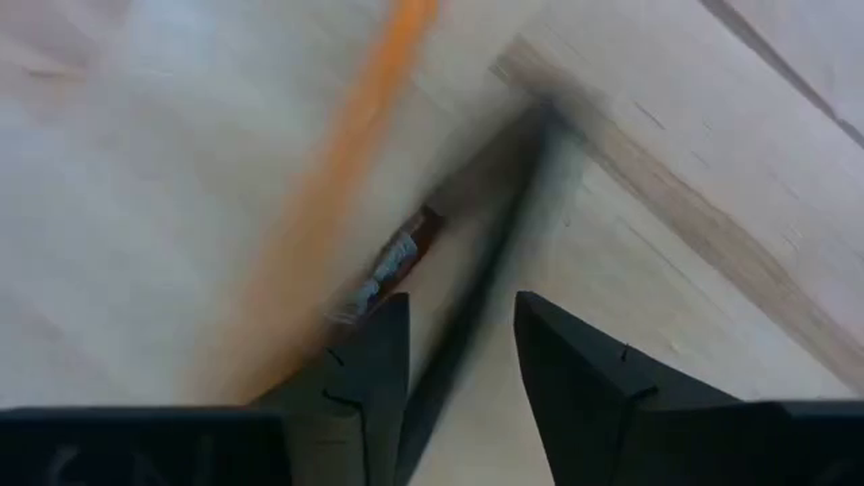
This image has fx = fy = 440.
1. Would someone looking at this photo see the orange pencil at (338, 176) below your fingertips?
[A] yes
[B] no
B
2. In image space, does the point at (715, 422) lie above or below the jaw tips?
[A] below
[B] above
A
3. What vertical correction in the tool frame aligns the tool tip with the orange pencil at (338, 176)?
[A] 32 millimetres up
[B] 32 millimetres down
A
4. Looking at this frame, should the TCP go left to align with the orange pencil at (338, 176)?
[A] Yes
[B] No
A
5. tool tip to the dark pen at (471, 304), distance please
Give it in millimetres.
5 millimetres
